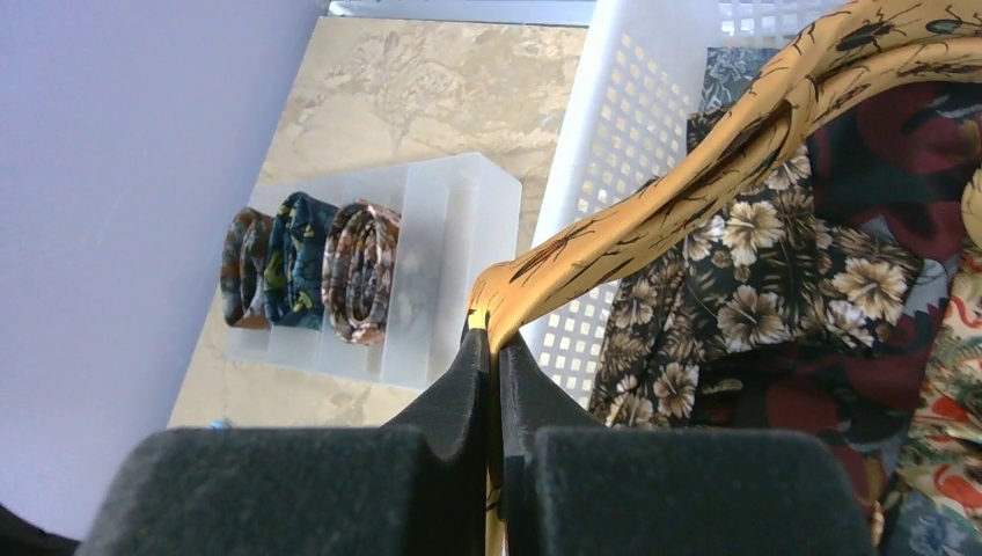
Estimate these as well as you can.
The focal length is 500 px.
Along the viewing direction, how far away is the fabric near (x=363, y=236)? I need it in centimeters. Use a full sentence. Relative to the camera, the fabric near (x=363, y=236) sits at a depth of 40.5 cm.
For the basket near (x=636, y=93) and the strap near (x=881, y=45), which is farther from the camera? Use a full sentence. Given the basket near (x=636, y=93) and the strap near (x=881, y=45), the farther one from the lens is the basket.
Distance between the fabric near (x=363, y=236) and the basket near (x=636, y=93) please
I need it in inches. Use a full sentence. The direct distance between the fabric near (x=363, y=236) and the basket near (x=636, y=93) works out to 9.3 in.
